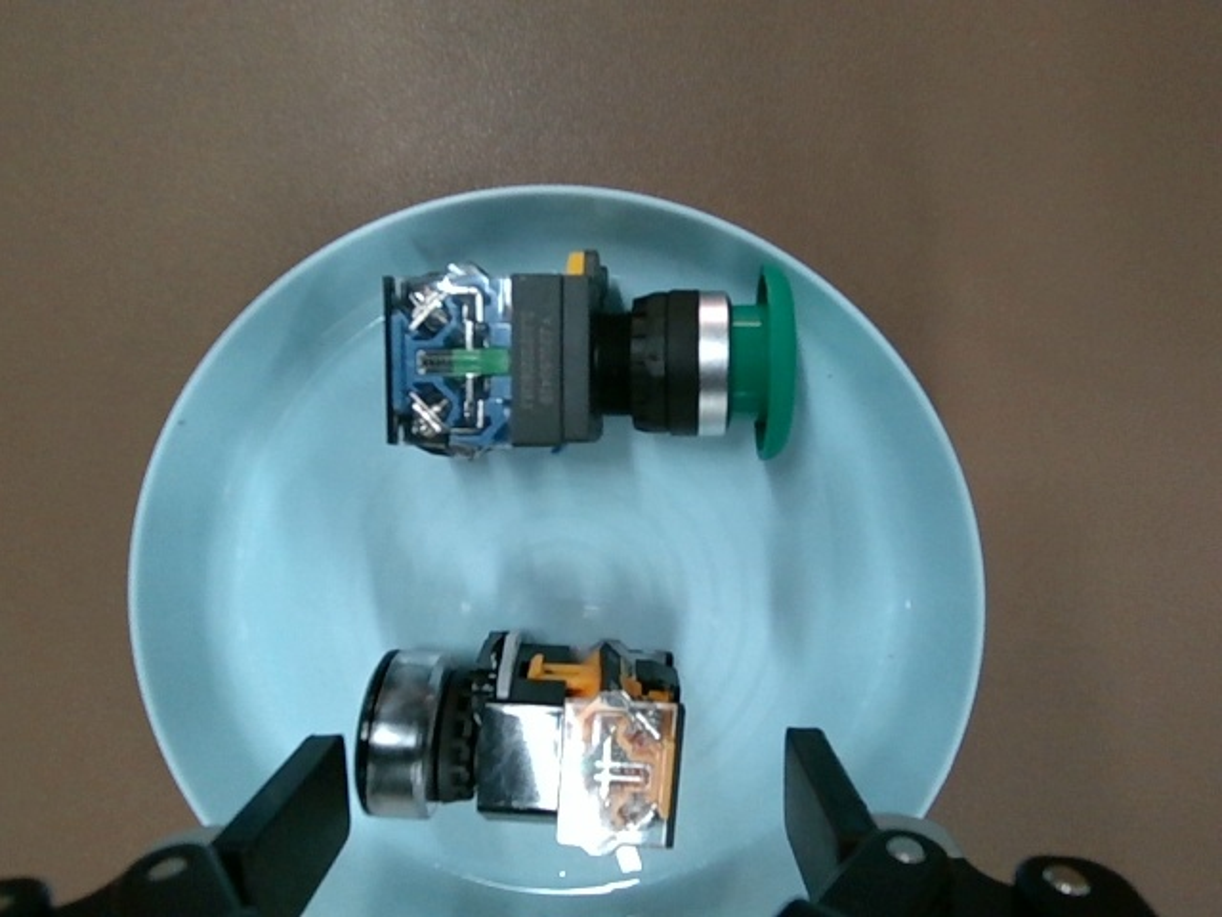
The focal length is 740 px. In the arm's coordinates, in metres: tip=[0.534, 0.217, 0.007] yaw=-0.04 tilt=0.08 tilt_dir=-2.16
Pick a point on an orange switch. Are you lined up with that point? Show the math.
Orange switch: pixel (527, 736)
Going straight down, the gripper lands at: (570, 746)
Error right in the image ≈ -0.007 m
Error up in the image ≈ 0.009 m
Image right, in the arm's axes = (cos(yaw), sin(yaw)) = (cos(-0.04), sin(-0.04)) = (0.999, -0.040)
Image up, in the arm's axes = (-sin(yaw), cos(yaw)) = (0.040, 0.999)
Move = error right × image right + error up × image up = -0.007 × (0.999, -0.040) + 0.009 × (0.040, 0.999) = (-0.007, 0.009) m
New position = tip + move = (0.534, 0.217) + (-0.007, 0.009) = (0.527, 0.226) m
Length of the move = √((-0.007)² + 0.009²) = 0.011 m
Lined up (within 0.02 m)? 0.011 < 0.02, so yes
